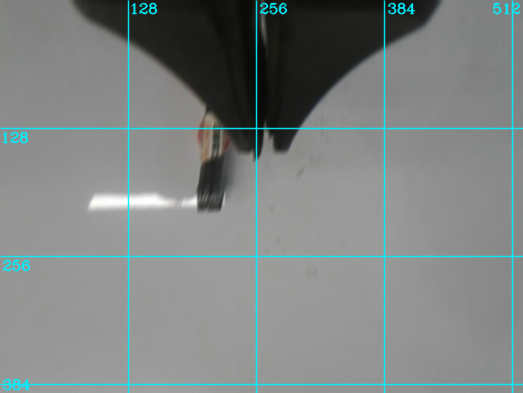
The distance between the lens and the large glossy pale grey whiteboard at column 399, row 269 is 14.8 in.
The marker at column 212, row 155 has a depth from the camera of 13.0 in.
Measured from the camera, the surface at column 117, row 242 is 14.5 in away.
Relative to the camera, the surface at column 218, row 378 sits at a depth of 15.5 in.
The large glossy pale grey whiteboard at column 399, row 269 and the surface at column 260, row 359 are 6.4 in apart.
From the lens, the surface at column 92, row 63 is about 13.9 in away.
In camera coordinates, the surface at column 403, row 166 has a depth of 14.2 in.
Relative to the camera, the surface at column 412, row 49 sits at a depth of 13.8 in.
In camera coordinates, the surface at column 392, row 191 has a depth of 14.3 in.
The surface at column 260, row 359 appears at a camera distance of 15.8 in.
